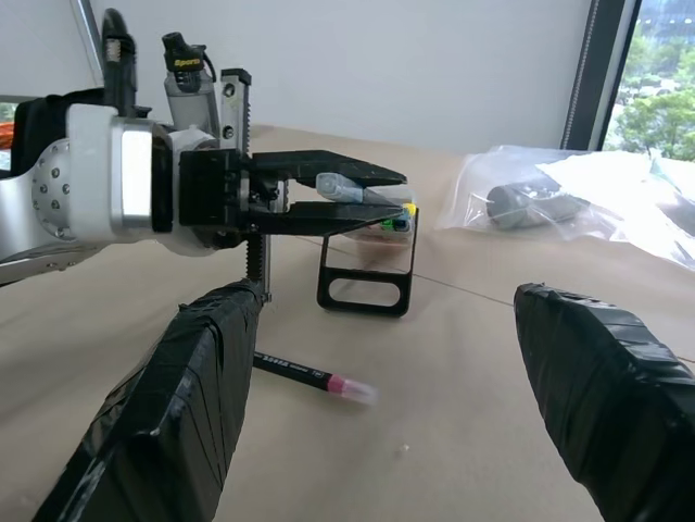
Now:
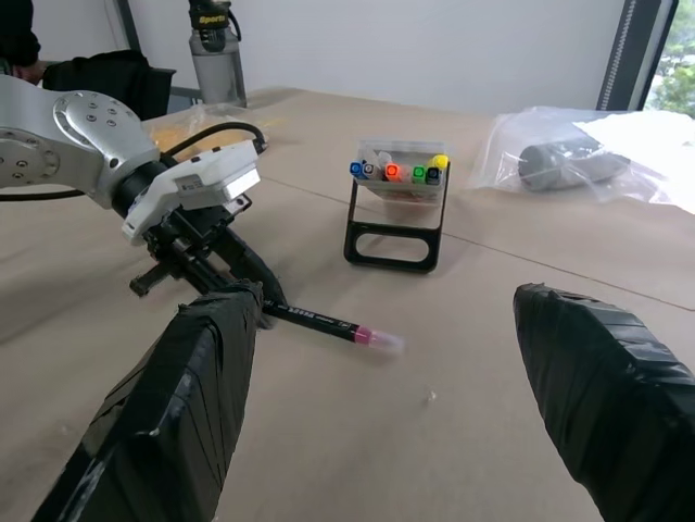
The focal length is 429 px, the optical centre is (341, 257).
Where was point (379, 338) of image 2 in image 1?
[352, 387]
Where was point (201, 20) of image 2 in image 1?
[176, 63]
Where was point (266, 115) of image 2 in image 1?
hidden
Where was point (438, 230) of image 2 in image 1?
[408, 274]
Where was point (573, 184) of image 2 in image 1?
[539, 222]
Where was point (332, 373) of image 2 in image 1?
[306, 426]
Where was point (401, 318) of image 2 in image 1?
[373, 365]
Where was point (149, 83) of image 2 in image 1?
hidden
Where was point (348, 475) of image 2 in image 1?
out of view
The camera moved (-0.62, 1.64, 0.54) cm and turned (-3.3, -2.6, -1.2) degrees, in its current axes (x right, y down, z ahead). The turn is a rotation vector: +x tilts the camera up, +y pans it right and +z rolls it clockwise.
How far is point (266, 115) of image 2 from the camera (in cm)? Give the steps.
In image 1: hidden, so can't triangulate
Depth ~ 71.1 cm
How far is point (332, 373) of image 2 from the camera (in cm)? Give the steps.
In image 1: (306, 426)
Lens distortion: small
Corrected for the turn = (306, 426) rotated by (3.3, 2.6, 1.2) degrees = (323, 397)
Disparity in y = 397 - 373 = 24 px
Pixels from centre = 397 - 257 = 140 px
Depth = (focal length * move down - pixels from centre * move ahead) / disparity = (429 * 1.64 - 140 * 0.54) / 24 = (703.56 - 75.6) / 24 = 627.96 / 24 = 26.2 cm
